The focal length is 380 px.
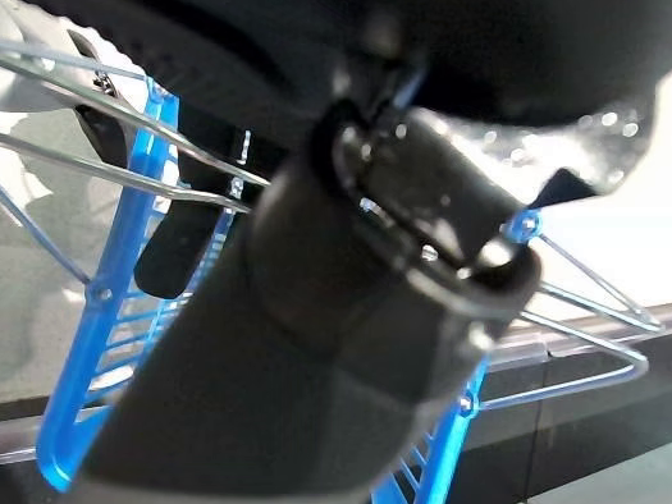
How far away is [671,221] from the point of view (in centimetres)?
91.7

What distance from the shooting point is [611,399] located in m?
0.724

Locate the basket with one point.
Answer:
(106,347)

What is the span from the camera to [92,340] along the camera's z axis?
0.233m

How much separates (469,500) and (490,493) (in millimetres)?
48

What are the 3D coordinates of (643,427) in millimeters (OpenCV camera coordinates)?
(667, 381, 781)

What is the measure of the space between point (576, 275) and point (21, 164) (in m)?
0.977

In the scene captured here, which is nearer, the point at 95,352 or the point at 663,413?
the point at 95,352

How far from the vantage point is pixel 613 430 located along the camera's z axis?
0.747 meters

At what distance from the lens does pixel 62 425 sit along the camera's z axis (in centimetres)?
23.4

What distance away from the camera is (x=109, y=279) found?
23.0 centimetres

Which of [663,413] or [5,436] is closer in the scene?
[5,436]

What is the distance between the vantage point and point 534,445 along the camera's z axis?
0.670 meters

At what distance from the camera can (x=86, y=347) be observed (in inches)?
9.19

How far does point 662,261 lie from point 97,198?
3.918 ft

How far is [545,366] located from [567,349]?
54 mm

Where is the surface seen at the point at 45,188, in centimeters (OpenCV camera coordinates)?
(-35.1, -7.5, 49.3)
